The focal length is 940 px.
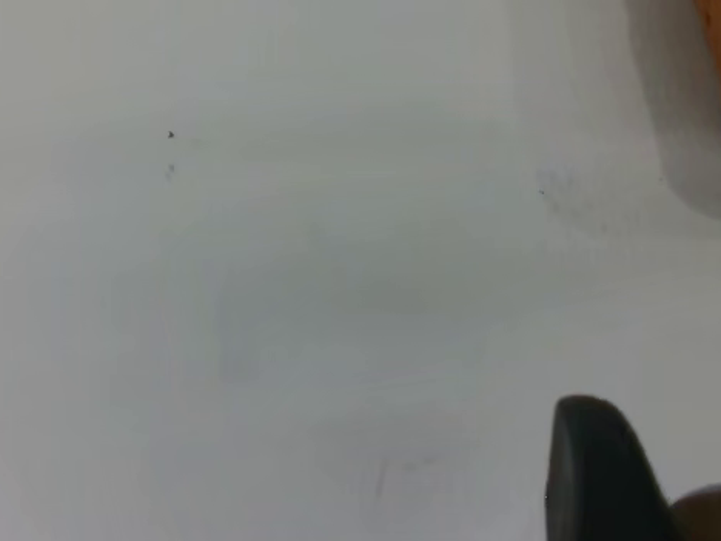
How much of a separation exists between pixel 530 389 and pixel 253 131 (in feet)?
0.613

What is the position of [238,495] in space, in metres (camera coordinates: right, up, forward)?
(-0.052, -0.096, 0.407)

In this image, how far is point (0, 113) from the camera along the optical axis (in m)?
0.481

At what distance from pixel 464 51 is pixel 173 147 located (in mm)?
160

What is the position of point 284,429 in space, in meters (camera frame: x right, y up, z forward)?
(-0.034, -0.070, 0.417)

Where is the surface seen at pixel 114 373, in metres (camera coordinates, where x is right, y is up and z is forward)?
(-0.110, -0.046, 0.426)

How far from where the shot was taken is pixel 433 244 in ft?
1.477

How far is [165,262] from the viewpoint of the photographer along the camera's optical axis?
0.448m

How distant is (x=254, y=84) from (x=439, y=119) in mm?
97

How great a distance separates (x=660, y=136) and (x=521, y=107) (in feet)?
0.229

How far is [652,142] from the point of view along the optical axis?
47.1 cm

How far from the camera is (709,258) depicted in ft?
1.467

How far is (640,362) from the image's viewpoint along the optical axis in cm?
42.7

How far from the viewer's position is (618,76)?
0.485 m

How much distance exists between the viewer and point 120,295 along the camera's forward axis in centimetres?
44.1

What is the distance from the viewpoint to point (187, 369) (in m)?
0.427

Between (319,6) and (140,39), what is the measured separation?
97 millimetres

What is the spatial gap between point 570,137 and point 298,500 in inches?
8.70
